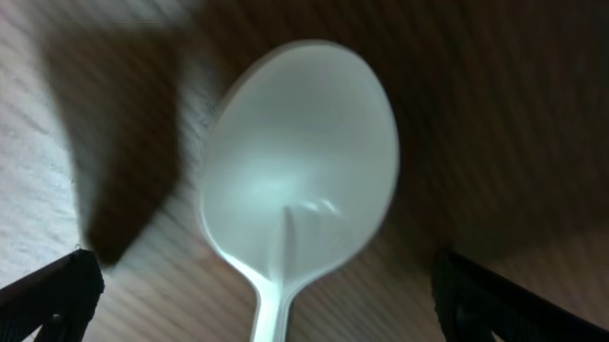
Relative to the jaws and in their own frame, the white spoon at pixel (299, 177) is 0.9 cm right, 3.3 cm up and 0.6 cm back.
